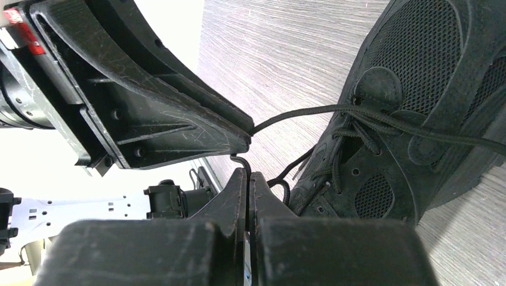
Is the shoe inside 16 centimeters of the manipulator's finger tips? Yes
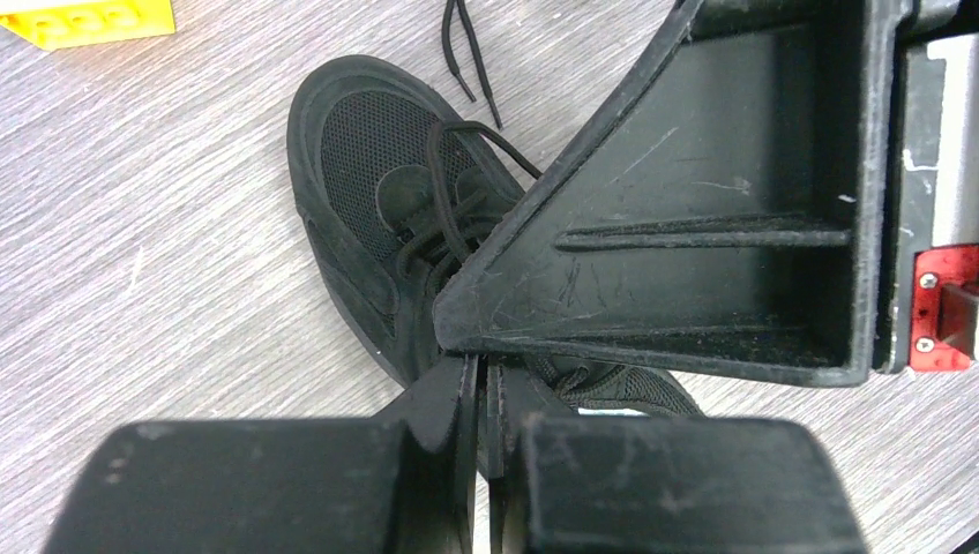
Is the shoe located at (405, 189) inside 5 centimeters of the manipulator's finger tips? No
